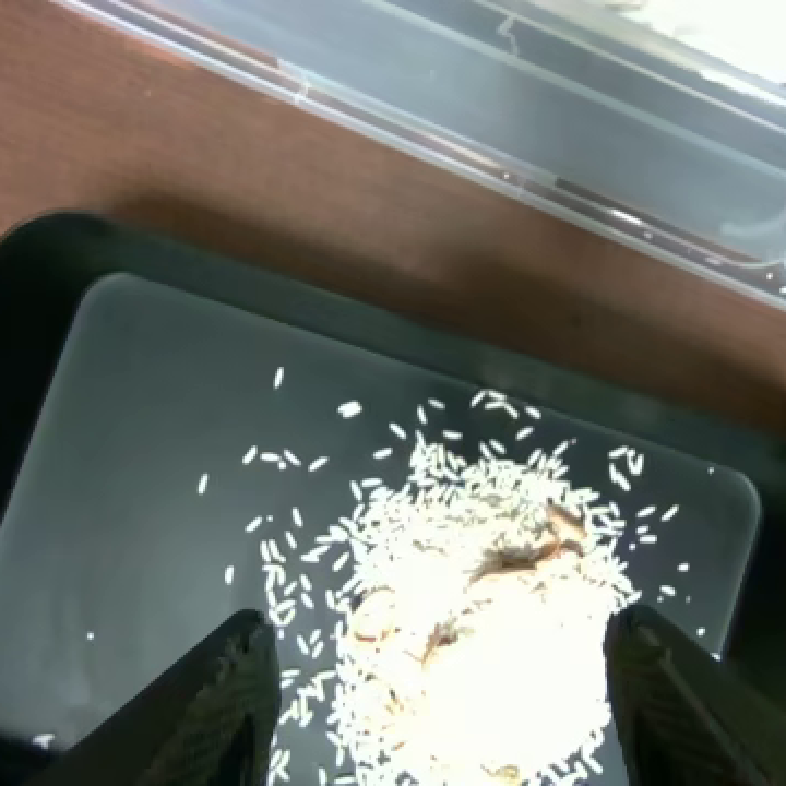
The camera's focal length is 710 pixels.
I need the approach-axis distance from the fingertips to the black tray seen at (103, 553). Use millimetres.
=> 118 millimetres
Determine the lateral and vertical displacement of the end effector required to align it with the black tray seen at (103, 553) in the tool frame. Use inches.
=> Left 4.4 inches, then down 3.1 inches
